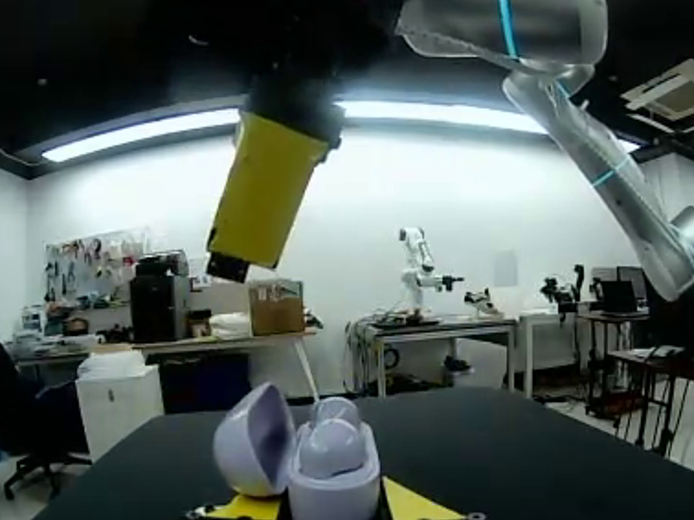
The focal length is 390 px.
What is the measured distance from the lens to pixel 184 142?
3.241m

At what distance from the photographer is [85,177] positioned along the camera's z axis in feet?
10.150

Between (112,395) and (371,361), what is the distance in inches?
64.93

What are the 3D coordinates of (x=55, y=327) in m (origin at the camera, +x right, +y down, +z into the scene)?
(-2.627, 0.473, 2.748)

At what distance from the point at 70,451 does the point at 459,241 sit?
3.457 m

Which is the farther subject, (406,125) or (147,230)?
(406,125)

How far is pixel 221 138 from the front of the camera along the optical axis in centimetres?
327.8

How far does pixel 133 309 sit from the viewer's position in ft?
8.211

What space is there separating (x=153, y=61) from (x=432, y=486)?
11.683ft

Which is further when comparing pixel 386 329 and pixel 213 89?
pixel 213 89

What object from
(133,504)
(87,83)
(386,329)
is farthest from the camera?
(87,83)

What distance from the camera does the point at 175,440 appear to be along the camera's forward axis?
0.504 metres

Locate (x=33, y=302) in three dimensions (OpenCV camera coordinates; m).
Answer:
(-3.017, 0.234, 2.844)

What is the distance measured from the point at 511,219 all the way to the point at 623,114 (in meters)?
1.919

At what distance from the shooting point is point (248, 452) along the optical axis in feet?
0.262

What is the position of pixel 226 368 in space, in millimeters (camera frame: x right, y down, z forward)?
(-886, 773, 2666)

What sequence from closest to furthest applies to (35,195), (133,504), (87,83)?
1. (133,504)
2. (87,83)
3. (35,195)

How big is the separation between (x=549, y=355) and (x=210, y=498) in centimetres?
361.4

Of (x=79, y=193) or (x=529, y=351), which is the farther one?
(x=79, y=193)

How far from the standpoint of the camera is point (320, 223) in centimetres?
322.9

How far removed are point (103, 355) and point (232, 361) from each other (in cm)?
101.7

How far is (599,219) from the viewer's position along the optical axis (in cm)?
351.8

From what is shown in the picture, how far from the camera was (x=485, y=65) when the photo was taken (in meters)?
3.125
